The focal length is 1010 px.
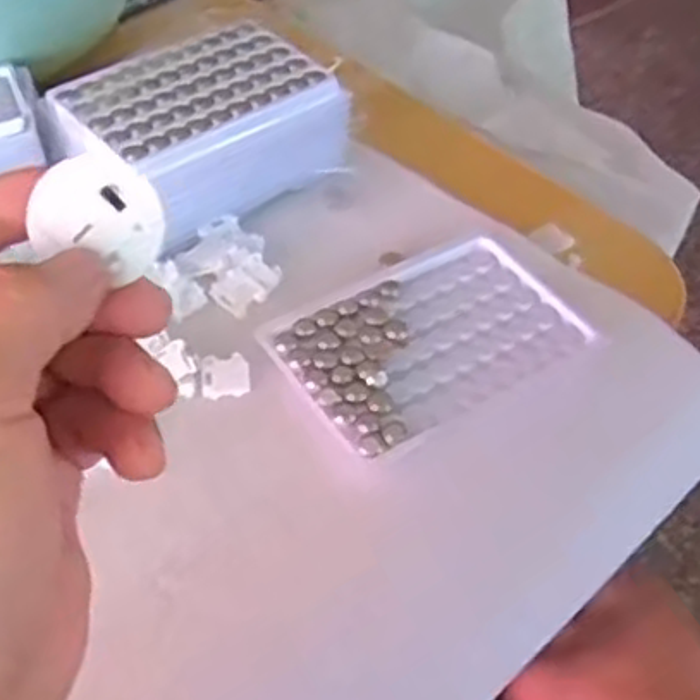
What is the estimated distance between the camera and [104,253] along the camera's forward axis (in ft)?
0.830

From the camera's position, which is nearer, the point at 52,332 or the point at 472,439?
the point at 52,332

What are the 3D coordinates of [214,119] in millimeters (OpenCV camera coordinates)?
(-65, -111, 487)

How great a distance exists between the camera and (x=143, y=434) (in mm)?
240

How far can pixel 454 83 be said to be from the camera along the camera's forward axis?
29.24 inches

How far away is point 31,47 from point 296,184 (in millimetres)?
182

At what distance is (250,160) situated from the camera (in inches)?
19.66

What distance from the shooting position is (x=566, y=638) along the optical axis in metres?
0.415

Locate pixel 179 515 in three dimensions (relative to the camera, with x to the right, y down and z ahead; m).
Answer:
(-0.065, 0.064, 0.392)

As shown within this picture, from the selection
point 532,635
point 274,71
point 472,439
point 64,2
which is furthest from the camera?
point 64,2

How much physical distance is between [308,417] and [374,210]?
14.0cm

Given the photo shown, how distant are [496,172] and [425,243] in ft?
0.269

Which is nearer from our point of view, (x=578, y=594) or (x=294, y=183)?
(x=578, y=594)

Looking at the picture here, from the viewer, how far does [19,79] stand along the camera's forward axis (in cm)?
53.8

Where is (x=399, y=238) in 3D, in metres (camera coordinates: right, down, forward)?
(0.025, -0.055, 0.498)

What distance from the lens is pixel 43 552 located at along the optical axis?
0.216 m

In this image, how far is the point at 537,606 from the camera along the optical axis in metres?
0.376

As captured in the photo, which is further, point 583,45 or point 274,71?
point 583,45

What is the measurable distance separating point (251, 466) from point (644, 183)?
1.183ft

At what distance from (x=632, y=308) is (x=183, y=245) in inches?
8.58

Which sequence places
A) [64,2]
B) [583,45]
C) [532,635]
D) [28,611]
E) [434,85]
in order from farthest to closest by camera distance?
[583,45] → [434,85] → [64,2] → [532,635] → [28,611]

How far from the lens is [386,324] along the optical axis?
455 mm

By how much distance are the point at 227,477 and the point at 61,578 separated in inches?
7.26
